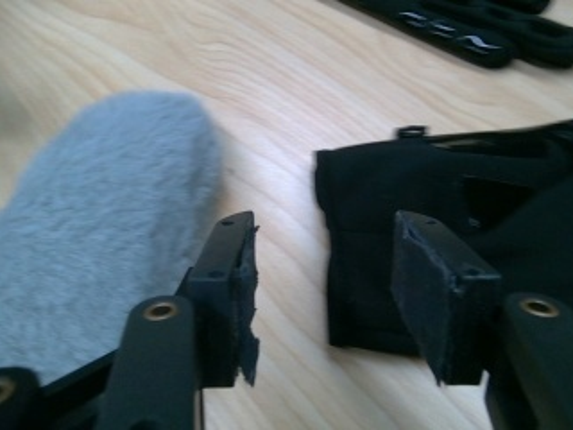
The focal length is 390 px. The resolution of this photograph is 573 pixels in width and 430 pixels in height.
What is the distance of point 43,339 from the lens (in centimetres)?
11.5

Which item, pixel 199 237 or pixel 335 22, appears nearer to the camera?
pixel 199 237

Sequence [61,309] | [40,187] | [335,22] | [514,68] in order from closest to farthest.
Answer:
[61,309] < [40,187] < [514,68] < [335,22]

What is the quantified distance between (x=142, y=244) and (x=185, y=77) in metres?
0.12

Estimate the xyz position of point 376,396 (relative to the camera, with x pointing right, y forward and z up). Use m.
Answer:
(0.030, 0.129, -0.061)

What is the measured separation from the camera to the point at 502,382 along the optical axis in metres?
0.07

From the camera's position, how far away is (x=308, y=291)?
0.487 ft

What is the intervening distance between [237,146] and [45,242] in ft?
0.30

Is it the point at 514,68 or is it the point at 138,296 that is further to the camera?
the point at 514,68

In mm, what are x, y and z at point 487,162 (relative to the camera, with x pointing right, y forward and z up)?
(78, 150, 21)

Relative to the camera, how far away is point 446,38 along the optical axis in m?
0.20

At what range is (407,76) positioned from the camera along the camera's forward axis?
20.3 centimetres

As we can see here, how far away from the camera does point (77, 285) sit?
122mm

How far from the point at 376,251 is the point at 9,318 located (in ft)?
0.39

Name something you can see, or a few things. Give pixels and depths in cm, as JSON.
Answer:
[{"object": "grey mitten", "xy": [94, 235], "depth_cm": 12.9}, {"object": "black glove", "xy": [541, 205], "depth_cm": 14.1}]

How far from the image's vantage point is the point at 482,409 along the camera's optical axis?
12.5 centimetres

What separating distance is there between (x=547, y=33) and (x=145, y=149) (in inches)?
7.90

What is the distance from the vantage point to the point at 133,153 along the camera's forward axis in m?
0.14
